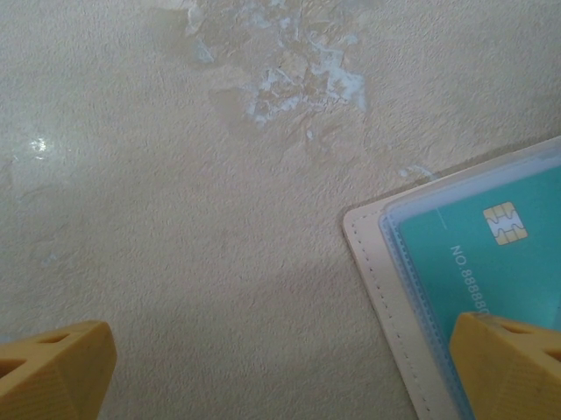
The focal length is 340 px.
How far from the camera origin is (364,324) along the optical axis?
0.103 metres

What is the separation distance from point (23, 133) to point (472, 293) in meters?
0.159

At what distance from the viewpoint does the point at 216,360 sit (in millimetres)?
103

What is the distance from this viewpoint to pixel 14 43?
0.130m

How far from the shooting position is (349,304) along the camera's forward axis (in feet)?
0.342

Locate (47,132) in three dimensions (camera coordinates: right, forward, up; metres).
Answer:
(-0.082, 0.121, 0.027)

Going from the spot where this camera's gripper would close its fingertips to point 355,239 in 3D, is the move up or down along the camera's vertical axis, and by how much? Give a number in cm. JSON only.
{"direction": "up", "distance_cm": 2.4}

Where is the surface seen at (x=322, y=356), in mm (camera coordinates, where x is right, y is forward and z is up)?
(14, 102, -45)

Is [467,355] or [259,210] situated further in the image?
[259,210]

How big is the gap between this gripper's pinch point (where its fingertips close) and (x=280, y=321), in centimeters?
1.1

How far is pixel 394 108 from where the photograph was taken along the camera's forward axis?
0.117m

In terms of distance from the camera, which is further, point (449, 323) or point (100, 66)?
point (100, 66)

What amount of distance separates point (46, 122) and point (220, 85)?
0.064 metres

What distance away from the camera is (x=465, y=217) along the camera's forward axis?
10.3cm

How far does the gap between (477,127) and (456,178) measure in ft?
0.067

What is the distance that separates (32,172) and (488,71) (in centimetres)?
16.4

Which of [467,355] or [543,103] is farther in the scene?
[543,103]

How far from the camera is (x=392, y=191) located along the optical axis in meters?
0.111

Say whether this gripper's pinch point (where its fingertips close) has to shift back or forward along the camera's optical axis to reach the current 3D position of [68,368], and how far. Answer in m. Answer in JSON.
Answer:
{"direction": "back", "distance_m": 0.018}

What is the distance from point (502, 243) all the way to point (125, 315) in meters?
0.116

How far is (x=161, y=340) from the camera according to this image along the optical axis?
0.105 metres

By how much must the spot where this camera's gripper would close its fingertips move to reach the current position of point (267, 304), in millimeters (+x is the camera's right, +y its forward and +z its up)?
(-4, 12, 4)

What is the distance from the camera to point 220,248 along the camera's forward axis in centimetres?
11.0

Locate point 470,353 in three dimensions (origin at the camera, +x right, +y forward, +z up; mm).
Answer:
(49, 86, -37)

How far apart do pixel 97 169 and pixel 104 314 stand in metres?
0.049
